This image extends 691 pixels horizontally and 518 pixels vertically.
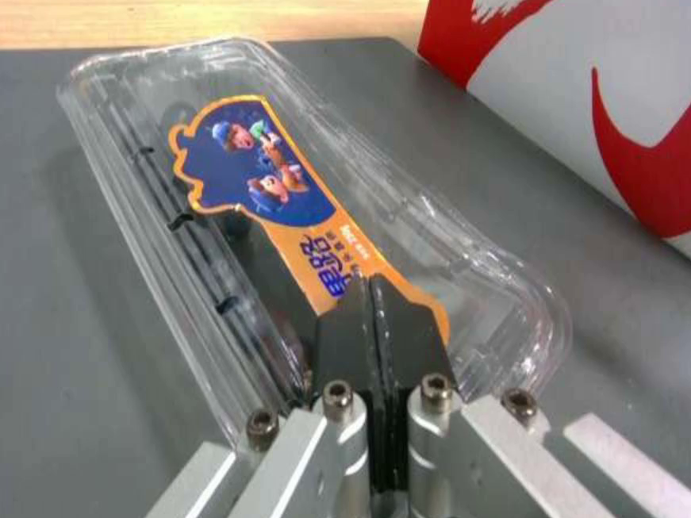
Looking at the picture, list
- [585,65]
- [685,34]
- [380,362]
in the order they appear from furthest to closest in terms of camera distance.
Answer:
[585,65], [685,34], [380,362]

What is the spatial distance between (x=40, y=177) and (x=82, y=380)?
0.086 meters

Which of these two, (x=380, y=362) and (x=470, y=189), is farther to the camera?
(x=470, y=189)

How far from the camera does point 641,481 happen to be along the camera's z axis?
0.073 m

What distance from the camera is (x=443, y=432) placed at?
3.51 inches

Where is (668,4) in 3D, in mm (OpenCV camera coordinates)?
(178, -106, 220)

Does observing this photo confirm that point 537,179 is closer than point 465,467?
No

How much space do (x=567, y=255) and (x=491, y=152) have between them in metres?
0.088

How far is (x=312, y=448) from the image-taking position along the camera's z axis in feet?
0.265

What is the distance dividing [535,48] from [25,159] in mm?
320

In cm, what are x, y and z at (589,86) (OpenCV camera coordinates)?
(16.6, -8.8, 26.8)

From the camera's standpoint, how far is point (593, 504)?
0.065 meters

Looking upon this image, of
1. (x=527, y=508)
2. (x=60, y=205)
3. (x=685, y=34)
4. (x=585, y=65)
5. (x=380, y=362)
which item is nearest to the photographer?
(x=527, y=508)

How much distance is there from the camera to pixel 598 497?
76 mm

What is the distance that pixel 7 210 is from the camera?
14.4 centimetres

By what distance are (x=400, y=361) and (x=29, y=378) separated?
0.108 m

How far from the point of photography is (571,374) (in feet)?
0.574

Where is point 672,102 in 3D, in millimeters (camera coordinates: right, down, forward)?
(192, -69, 232)

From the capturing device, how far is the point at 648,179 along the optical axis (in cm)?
25.8

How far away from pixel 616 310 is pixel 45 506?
0.815 ft

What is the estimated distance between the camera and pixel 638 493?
0.234 ft

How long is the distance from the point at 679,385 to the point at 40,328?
0.263m

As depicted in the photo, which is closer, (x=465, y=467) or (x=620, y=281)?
(x=465, y=467)
